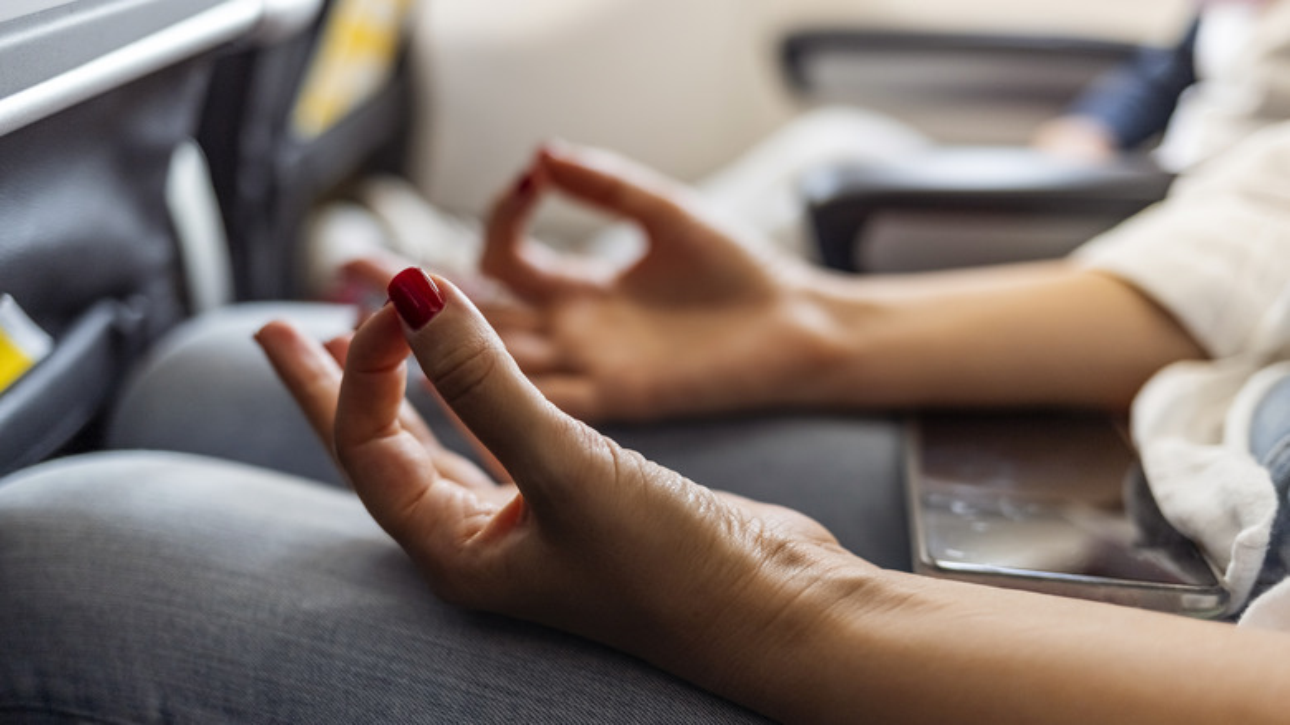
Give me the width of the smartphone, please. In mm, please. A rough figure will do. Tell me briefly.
My estimate is 62 millimetres.
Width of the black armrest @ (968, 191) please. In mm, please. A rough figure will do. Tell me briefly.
I'd put it at 41 millimetres.
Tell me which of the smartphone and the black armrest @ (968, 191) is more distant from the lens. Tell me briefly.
Farther: the black armrest
